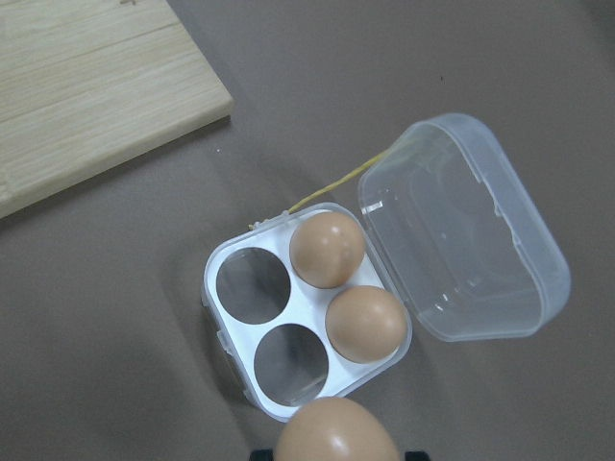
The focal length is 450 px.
i need the depth for the spot at x=153, y=56
1: 0.156m 2: 0.508m 3: 0.282m
-> 3
i need the depth for the spot at x=238, y=433
1: 0.119m 2: 0.250m
-> 2
i need the depth for the spot at x=121, y=205
1: 0.180m 2: 0.571m 3: 0.265m 4: 0.389m
-> 3
i need the depth for the spot at x=570, y=254
1: 0.619m 2: 0.142m 3: 0.232m 4: 0.379m
-> 4
i need the depth for the spot at x=346, y=194
1: 0.171m 2: 0.320m 3: 0.091m
-> 2
